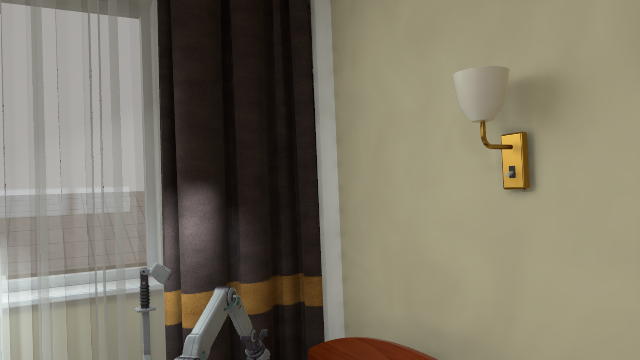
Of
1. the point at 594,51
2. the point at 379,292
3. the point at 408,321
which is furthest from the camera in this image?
the point at 379,292

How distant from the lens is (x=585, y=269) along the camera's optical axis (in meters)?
1.284

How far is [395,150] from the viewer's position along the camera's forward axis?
1.956 meters

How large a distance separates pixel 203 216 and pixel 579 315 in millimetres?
1440

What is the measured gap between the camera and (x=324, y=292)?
94.62 inches

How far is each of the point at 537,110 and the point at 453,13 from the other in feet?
1.543

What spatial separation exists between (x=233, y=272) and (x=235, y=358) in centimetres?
39.3

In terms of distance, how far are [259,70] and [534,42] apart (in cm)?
133.8

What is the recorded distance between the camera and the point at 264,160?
7.932 ft

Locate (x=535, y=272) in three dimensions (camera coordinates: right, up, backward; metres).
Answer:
(0.591, -0.254, -1.414)

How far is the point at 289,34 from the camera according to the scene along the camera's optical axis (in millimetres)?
2567

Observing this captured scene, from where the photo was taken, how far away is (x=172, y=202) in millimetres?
2207

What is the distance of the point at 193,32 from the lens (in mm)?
2174

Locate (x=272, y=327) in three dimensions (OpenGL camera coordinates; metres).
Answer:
(-0.224, -0.694, -2.427)

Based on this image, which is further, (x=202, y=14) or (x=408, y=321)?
(x=202, y=14)

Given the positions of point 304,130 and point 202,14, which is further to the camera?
point 304,130

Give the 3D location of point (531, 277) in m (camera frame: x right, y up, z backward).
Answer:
(0.585, -0.270, -1.426)

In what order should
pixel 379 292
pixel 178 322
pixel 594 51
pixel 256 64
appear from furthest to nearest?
pixel 256 64, pixel 178 322, pixel 379 292, pixel 594 51

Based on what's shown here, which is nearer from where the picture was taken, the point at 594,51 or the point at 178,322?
the point at 594,51

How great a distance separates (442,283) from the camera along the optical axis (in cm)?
174.4

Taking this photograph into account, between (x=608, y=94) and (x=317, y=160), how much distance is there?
1406 millimetres

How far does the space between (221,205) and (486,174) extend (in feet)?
3.869

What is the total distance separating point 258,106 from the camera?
2387 mm
